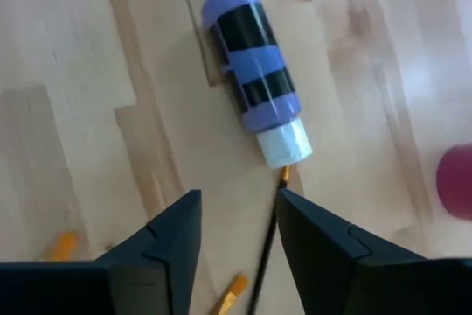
Q1. Distance the end effector must still advance to come level with the red cup near x=468, y=180?
a: 8.0 centimetres
b: 17.6 centimetres
c: 26.1 centimetres
d: 11.8 centimetres
A1. a

Q2. Need the left-right offset of the red cup near x=468, y=180 wrt the fingertips.
a: left: 16.1 centimetres
b: right: 16.1 centimetres
A2. b

